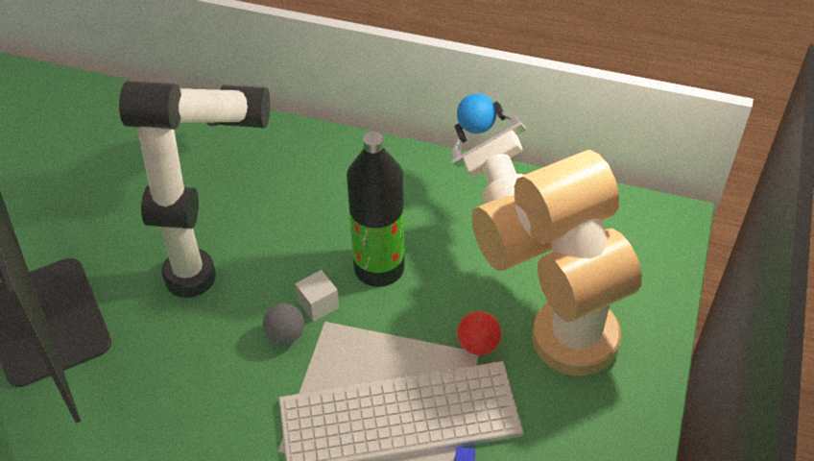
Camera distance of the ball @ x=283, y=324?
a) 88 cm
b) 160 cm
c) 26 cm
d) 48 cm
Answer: b) 160 cm
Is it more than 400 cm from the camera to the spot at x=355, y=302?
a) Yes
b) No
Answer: b) No
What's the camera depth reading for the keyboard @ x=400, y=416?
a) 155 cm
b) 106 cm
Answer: a) 155 cm
